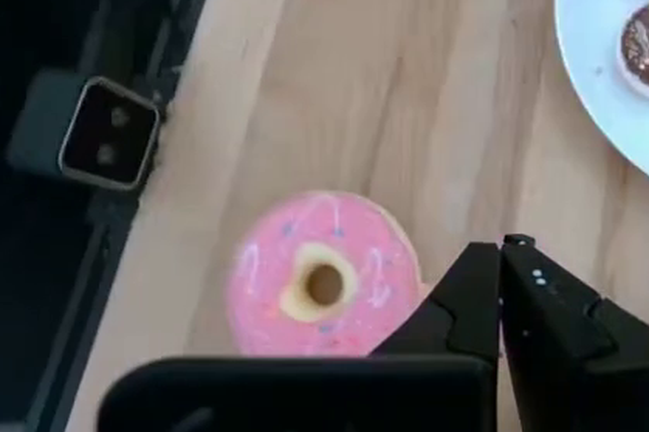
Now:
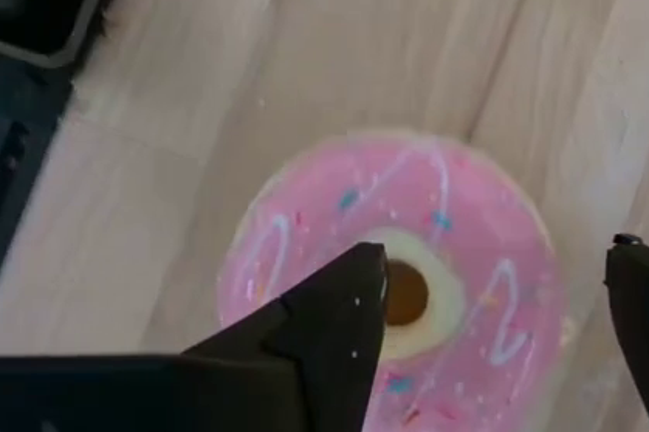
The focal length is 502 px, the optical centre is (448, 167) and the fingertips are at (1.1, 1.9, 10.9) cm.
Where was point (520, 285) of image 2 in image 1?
[383, 261]
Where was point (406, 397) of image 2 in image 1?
[329, 334]
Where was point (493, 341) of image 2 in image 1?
[372, 294]
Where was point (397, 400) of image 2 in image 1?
[324, 336]
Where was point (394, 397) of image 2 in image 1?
[322, 335]
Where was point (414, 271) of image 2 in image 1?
[328, 265]
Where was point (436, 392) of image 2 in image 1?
[345, 328]
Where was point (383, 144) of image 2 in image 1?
[305, 199]
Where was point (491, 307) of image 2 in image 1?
[369, 275]
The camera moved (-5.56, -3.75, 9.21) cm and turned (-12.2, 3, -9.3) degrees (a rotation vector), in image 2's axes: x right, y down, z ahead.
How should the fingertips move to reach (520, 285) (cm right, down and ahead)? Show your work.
Same point in image 1: (383, 261)
Lens distortion: small
Corrected for the turn = (383, 261) rotated by (12.2, -3, 9.3) degrees = (352, 140)
Shift in x = 352 − 520 = -168 px
Pixels from centre = 352 − 448 = -96 px
Depth = (focal length × move right − pixels from centre × move ahead) / shift = (502 × (-5.56) − (-96) × 9.21) / (-168) = (-2791.12 − (-884.16)) / (-168) = -1906.96 / (-168) = 11.4 cm
Right of the camera = (x − centre x) × depth / focal length = (520 − 448) × 11.4 / 502 = 1.6 cm
Down from the camera = (y − centre y) × depth / focal length = (285 − 167) × 11.4 / 502 = 2.7 cm
From the fingertips = (right, down, depth) − fingertips = (1.6, 2.7, 11.4) − (1.1, 1.9, 10.9) = (0.5, 0.8, 0.5) cm
Would the fingertips close on that exact spot? yes
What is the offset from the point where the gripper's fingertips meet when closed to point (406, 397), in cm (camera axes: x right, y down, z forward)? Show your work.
Same point in image 1: (329, 334)
Lens distortion: small
Corrected for the turn = (329, 334) rotated by (12.2, -3, 9.3) degrees = (290, 201)
Shift in y = 201 − 397 = -196 px
Pixels from centre = 201 − 167 = 34 px
Depth = (focal length × move down − pixels from centre × move ahead) / shift = (502 × (-3.75) − 34 × 9.21) / (-196) = (-1882.5 − 313.14) / (-196) = -2195.64 / (-196) = 11.2 cm
Right of the camera = (x − centre x) × depth / focal length = (406 − 448) × 11.2 / 502 = -0.9 cm
Down from the camera = (y − centre y) × depth / focal length = (397 − 167) × 11.2 / 502 = 5.1 cm
From the fingertips = (right, down, depth) − fingertips = (-0.9, 5.1, 11.2) − (1.1, 1.9, 10.9) = (-2.0, 3.2, 0.3) cm
Would the fingertips close on that exact spot? no
